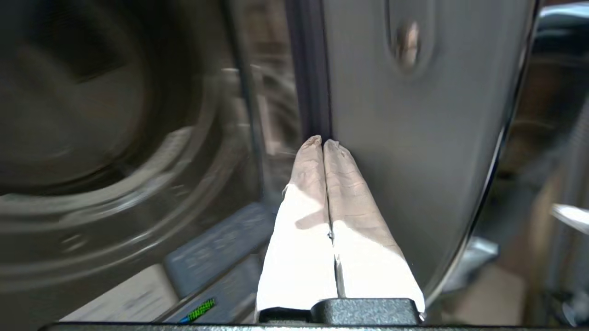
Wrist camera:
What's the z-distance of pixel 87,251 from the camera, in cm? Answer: 42.9
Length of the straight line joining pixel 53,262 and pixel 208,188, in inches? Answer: 9.1
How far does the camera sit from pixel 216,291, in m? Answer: 0.575
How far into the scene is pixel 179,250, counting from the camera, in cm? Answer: 51.2
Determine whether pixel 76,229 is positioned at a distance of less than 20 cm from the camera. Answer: no
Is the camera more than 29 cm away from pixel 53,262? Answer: yes
